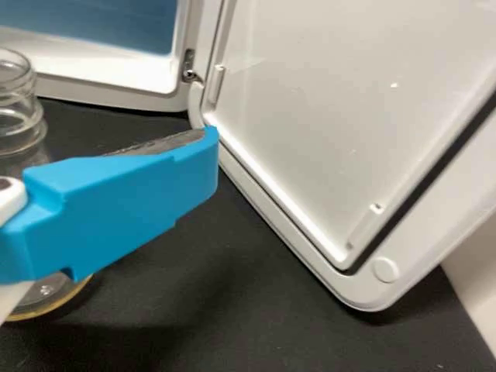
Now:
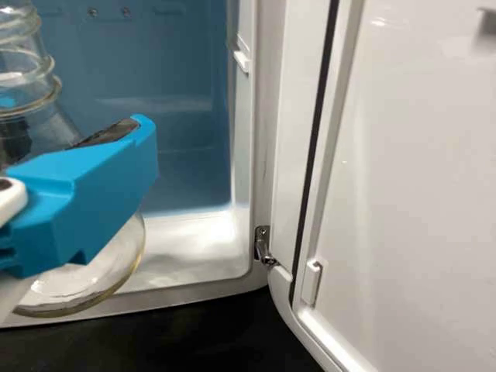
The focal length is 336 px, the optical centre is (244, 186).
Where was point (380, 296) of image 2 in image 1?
[253, 77]
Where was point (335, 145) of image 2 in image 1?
out of view
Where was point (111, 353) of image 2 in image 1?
[58, 118]
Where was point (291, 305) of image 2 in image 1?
[200, 109]
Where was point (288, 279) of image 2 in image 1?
[202, 87]
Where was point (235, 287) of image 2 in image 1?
[163, 104]
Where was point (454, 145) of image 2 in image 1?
out of view
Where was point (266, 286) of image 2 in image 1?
[186, 113]
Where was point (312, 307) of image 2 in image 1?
[214, 108]
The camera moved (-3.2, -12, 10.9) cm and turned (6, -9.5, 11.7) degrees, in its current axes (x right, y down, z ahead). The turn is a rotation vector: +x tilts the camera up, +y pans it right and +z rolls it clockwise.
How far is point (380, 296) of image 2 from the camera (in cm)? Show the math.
In image 1: (253, 77)
Lens distortion: small
With the camera's turn undone = (253, 77) rotated by (-6, 9.5, -11.7) degrees = (289, 108)
Disparity in y = 108 - 296 = -188 px
Pixels from centre = 108 - 186 = -78 px
Depth = (focal length * move down - pixels from centre * move ahead) / disparity = (336 * (-12) - (-78) * 10.9) / (-188) = (-4032 - (-850.2)) / (-188) = -3181.8 / (-188) = 16.9 cm
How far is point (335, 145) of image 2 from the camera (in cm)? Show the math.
In image 1: out of view, so can't triangulate
Depth by eye ~ 16.6 cm
